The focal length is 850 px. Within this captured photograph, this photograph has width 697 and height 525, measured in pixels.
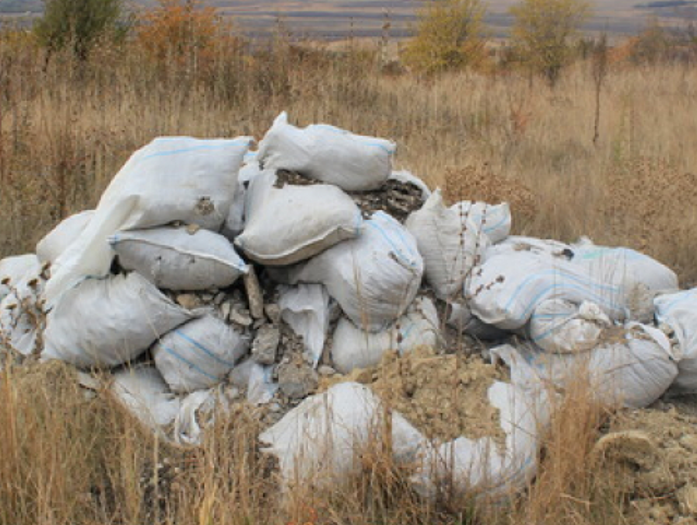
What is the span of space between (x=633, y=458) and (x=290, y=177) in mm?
1665

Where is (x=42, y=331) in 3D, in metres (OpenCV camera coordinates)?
(-0.94, 0.21, 2.61)

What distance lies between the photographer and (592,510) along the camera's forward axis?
2.28 metres

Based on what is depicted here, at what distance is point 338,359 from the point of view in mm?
2995

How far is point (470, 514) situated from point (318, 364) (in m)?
0.89

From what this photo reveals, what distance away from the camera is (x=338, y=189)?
318 centimetres

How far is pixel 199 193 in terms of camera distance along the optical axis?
10.1ft

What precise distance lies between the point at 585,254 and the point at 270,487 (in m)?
1.91

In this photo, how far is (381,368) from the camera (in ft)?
8.80

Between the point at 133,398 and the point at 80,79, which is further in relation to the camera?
the point at 80,79

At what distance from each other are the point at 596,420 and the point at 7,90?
5.35 metres

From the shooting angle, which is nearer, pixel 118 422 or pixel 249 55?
pixel 118 422

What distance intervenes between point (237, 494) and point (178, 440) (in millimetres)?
552

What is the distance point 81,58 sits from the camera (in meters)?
9.32

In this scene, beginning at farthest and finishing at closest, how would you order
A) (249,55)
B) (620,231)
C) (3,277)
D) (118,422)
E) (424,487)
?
(249,55) → (620,231) → (3,277) → (118,422) → (424,487)

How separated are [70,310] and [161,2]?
9360mm

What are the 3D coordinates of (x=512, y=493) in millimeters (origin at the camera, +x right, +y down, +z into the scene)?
(444, 623, 2316)

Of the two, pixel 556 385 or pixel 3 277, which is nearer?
pixel 556 385

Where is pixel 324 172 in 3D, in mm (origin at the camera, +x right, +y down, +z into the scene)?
(-98, -357, 3378)

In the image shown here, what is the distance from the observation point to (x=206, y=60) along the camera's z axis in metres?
7.58

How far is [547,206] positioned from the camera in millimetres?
4938

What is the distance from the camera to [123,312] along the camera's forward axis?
286 cm

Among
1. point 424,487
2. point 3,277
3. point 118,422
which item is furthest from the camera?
point 3,277
